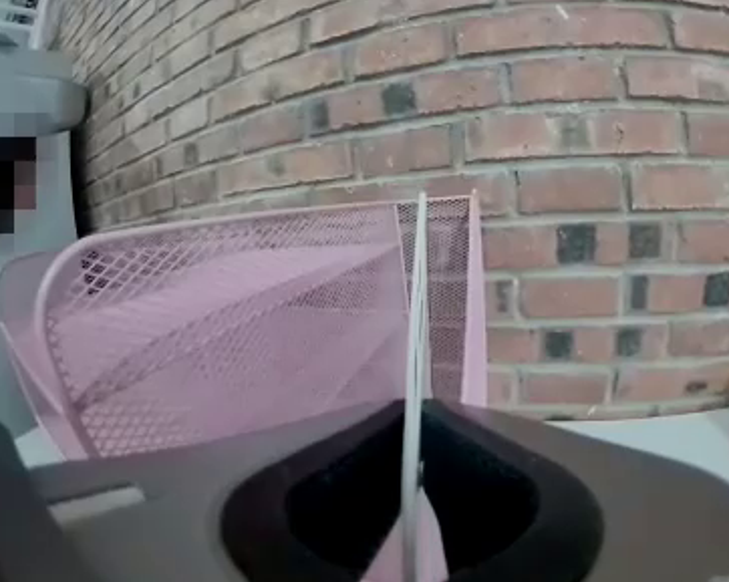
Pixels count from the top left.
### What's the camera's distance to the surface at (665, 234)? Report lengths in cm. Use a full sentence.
The distance between the lens and the surface at (665, 234) is 22.2 centimetres.

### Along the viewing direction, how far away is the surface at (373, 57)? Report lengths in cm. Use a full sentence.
From where the picture was taken, the surface at (373, 57) is about 29.1 centimetres away.

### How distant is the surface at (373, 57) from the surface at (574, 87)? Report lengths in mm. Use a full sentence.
Between the surface at (574, 87) and the surface at (373, 57), the distance is 226 millimetres.

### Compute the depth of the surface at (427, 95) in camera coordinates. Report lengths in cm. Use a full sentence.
The surface at (427, 95) lies at roughly 28.2 centimetres from the camera.

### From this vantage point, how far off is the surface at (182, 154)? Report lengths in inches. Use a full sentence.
The range from the camera to the surface at (182, 154) is 18.2 inches.

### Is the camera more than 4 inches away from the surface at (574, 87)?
yes

